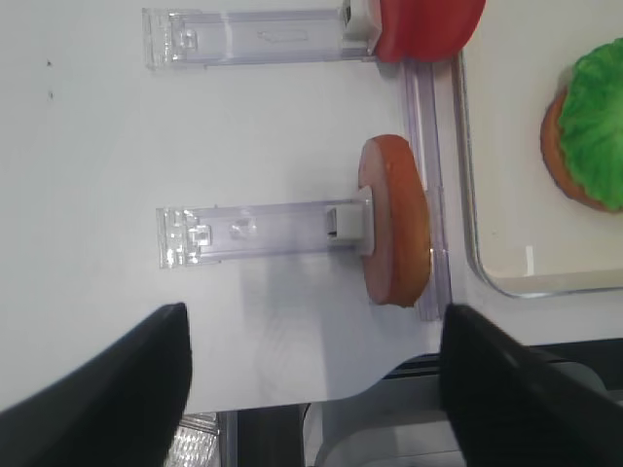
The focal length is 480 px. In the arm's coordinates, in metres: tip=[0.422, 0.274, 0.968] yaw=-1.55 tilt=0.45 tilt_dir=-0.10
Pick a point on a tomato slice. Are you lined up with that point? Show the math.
Tomato slice: pixel (422, 29)
Where the gripper would land: (295, 275)
Gap right in the image ≈ 0.070 m
Gap up in the image ≈ 0.140 m
Image right, in the arm's axes = (cos(yaw), sin(yaw)) = (cos(-1.55), sin(-1.55)) = (0.021, -1.000)
Image up, in the arm's axes = (-sin(yaw), cos(yaw)) = (1.000, 0.021)
Move = gap right × image right + gap up × image up = 0.070 × (0.021, -1.000) + 0.140 × (1.000, 0.021) = (0.141, -0.067) m
New position = tip + move = (0.422, 0.274) + (0.141, -0.067) = (0.563, 0.207) m
Distance to move = √(0.141² + (-0.067)²) = 0.156 m
Lined up (within 0.02 m)? 0.156 ≥ 0.02, so no
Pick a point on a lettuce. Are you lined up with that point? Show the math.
Lettuce: pixel (591, 117)
Where the gripper would land: (295, 275)
Gap right in the image ≈ 0.192 m
Gap up in the image ≈ 0.102 m
Image right, in the arm's axes = (cos(yaw), sin(yaw)) = (cos(-1.55), sin(-1.55)) = (0.021, -1.000)
Image up, in the arm's axes = (-sin(yaw), cos(yaw)) = (1.000, 0.021)
Move = gap right × image right + gap up × image up = 0.192 × (0.021, -1.000) + 0.102 × (1.000, 0.021) = (0.106, -0.190) m
New position = tip + move = (0.422, 0.274) + (0.106, -0.190) = (0.528, 0.084) m
Distance to move = √(0.106² + (-0.190)²) = 0.218 m
Lined up (within 0.02 m)? 0.218 ≥ 0.02, so no
